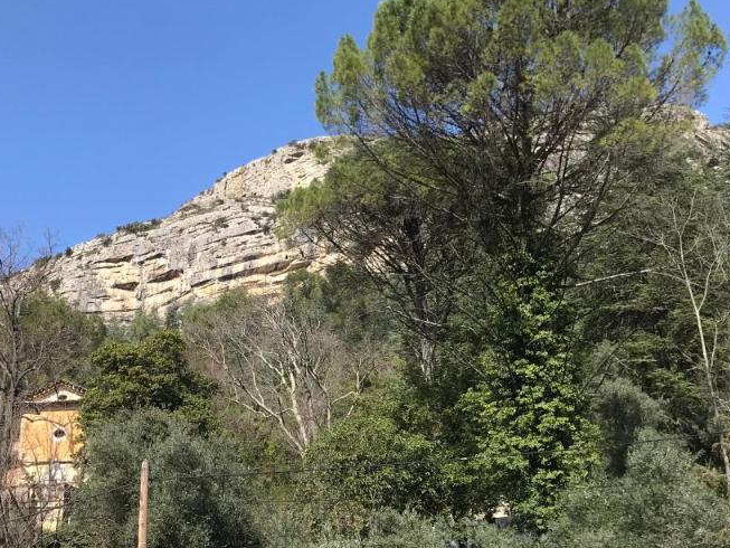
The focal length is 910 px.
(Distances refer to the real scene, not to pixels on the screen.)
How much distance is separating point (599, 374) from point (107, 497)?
1356 cm

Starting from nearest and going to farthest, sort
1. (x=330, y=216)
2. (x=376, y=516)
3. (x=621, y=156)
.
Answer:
(x=376, y=516) < (x=621, y=156) < (x=330, y=216)

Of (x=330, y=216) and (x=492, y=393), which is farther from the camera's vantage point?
(x=330, y=216)

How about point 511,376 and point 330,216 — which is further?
point 330,216

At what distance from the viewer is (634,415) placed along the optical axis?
2574 centimetres

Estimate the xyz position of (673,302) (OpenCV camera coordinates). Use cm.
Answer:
(952, 92, 3007)

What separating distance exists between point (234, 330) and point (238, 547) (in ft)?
57.6

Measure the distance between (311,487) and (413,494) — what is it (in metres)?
2.83

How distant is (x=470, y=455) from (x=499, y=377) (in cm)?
255

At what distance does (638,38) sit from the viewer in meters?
21.8

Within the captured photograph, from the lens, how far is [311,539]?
20431 mm

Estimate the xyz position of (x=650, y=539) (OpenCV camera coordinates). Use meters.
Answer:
(4.78, 4.52, 16.15)

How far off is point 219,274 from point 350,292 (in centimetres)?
3655

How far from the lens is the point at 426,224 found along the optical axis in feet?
81.2

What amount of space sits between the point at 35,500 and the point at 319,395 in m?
14.5

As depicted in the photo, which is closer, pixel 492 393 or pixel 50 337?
pixel 492 393

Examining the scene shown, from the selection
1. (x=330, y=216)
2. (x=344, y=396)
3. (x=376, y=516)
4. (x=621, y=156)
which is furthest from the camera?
(x=344, y=396)

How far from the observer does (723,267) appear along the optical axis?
78.2 ft

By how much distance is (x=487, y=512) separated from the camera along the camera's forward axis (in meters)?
20.7

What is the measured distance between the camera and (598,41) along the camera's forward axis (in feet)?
66.6

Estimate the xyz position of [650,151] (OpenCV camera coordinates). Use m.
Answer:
(6.11, -2.64, 20.95)

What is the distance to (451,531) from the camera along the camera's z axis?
57.5 ft

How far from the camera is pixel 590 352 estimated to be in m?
24.8
